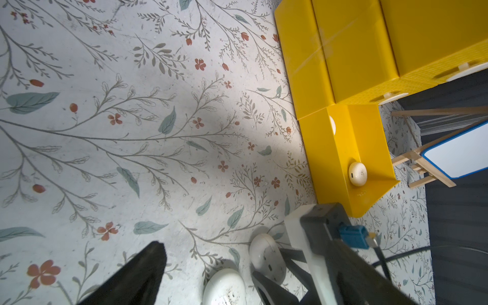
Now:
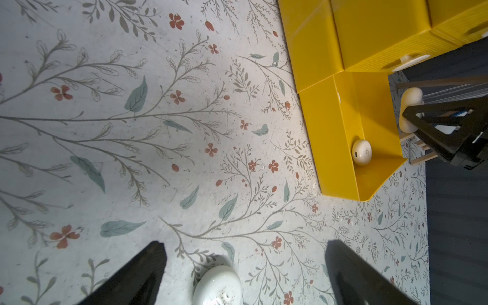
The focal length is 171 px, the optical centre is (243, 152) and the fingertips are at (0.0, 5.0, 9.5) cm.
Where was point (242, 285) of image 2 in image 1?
[246, 290]
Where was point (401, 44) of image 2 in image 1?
[379, 86]
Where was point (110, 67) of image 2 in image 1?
[150, 100]
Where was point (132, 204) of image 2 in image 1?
[159, 208]
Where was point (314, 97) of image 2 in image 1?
[311, 124]
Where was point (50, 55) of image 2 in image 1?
[110, 91]
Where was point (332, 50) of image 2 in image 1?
[325, 87]
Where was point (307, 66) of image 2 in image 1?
[305, 98]
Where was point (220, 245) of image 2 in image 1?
[228, 250]
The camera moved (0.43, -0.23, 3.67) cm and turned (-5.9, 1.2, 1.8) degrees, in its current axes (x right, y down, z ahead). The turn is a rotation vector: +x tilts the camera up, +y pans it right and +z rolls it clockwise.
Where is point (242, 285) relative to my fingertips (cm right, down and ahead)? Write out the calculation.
Same point in image 1: (246, 290)
Lens distortion: small
Without the rotation = (246, 290) rotated by (5.9, -1.2, -1.8) degrees = (246, 263)
Disparity in y = 263 - 285 = -22 px
Pixels from centre = 263 - 152 = 111 px
Depth = (focal length * move down - pixels from centre * move ahead) / disparity = (171 * (-0.23) - 111 * 3.67) / (-22) = (-39.33 - 407.37) / (-22) = -446.7 / (-22) = 20.3 cm
Right of the camera ≈ -0.1 cm
Down from the camera ≈ 14.8 cm
From the fingertips = (right, down, depth) - fingertips = (-0.1, 14.8, 20.3) - (0.0, 5.0, 9.5) = (-0.1, 9.8, 10.8) cm
Between the fingers? no
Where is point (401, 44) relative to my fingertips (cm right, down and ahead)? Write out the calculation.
Same point in image 1: (379, 86)
Lens distortion: small
Without the rotation = (379, 86) rotated by (5.9, -1.2, -1.8) degrees = (377, 62)
Disparity in x = 377 - 401 = -24 px
Pixels from centre = 377 - 243 = 134 px
Depth = (focal length * move right - pixels from centre * move ahead) / disparity = (171 * 0.43 - 134 * 3.67) / (-24) = (73.53 - 491.78) / (-24) = -418.25 / (-24) = 17.4 cm
Right of the camera ≈ 16.0 cm
Down from the camera ≈ -10.3 cm
From the fingertips = (right, down, depth) - fingertips = (16.0, -10.3, 17.4) - (0.0, 5.0, 9.5) = (16.0, -15.3, 7.9) cm
Between the fingers? no
